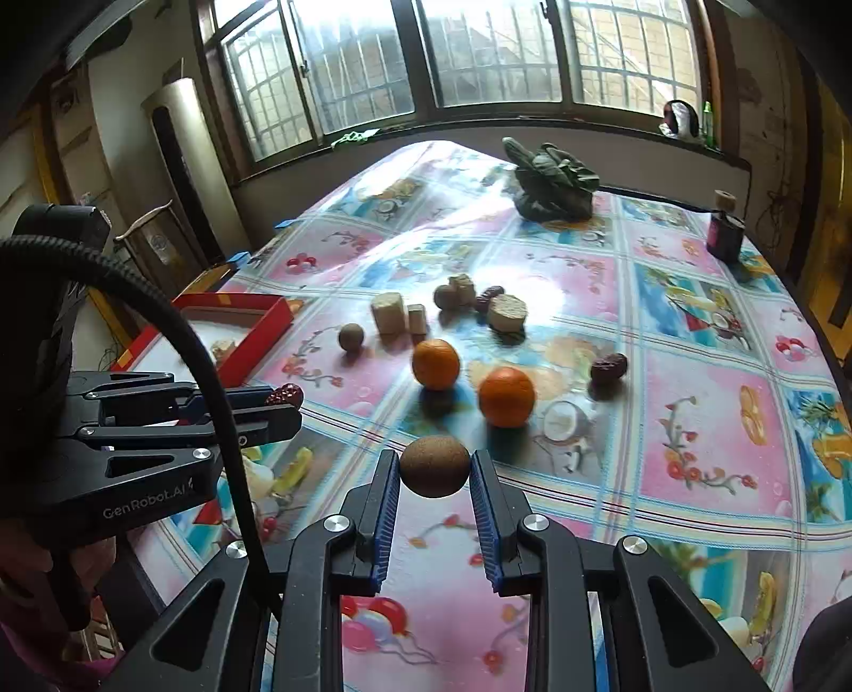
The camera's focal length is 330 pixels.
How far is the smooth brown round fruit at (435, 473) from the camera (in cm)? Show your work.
Real size ≈ 2.3 cm
Endpoints: (435, 436), (435, 497)
Size in pixels = 497 - 436 = 61 px
Depth = focal length · real size / size in pixels = 330 · 2.3 / 61 = 12.4 cm
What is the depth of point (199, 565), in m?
0.151
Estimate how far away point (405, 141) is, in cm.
115.9
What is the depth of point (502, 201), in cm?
47.1
